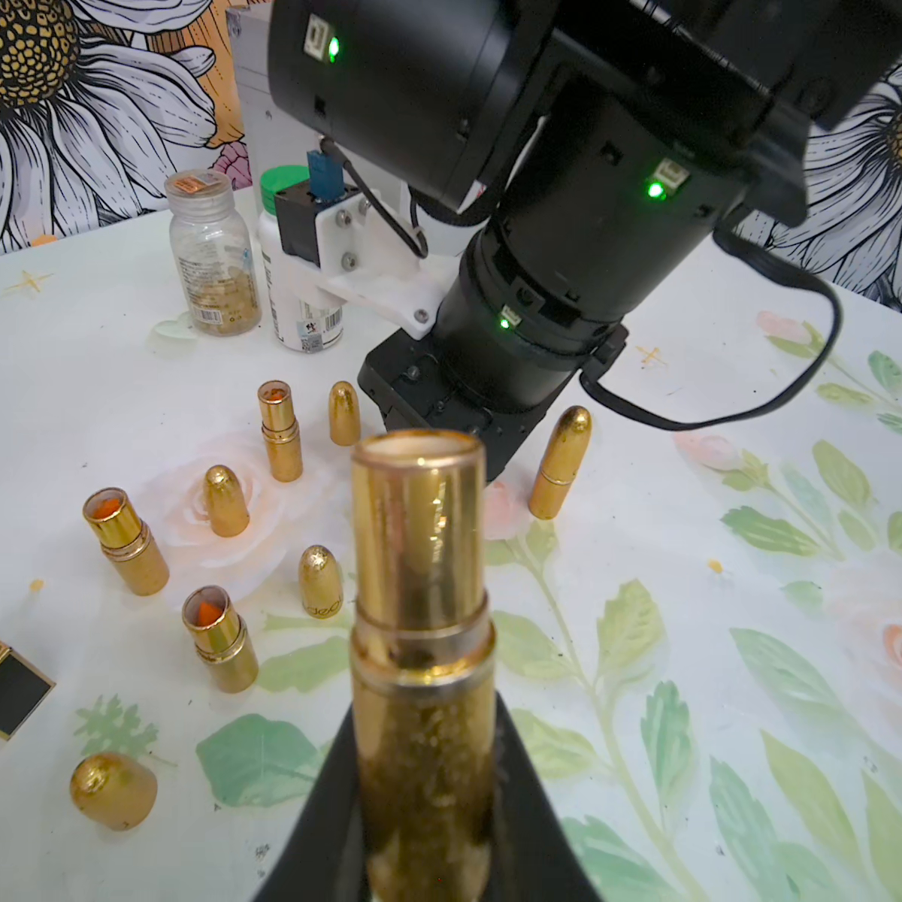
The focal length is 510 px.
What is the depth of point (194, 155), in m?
0.528
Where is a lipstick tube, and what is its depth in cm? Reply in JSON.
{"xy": [277, 411], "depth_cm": 26.2}
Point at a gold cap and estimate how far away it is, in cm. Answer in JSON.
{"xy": [112, 784], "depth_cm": 17.1}
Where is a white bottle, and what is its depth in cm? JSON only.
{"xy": [307, 327], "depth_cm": 35.9}
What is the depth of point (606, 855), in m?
0.195
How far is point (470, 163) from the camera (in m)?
0.128
